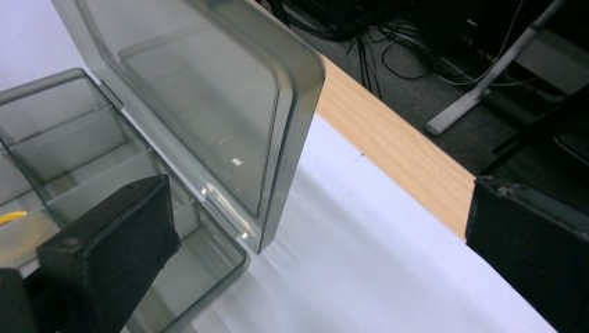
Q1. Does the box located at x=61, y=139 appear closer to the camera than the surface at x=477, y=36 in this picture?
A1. yes

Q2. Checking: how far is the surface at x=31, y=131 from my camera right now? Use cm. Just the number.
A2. 22.4

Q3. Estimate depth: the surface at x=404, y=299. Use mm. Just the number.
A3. 213

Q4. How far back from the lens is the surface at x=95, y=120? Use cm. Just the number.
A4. 20.7

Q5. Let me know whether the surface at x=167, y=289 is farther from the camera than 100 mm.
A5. yes

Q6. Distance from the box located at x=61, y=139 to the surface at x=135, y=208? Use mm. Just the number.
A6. 178

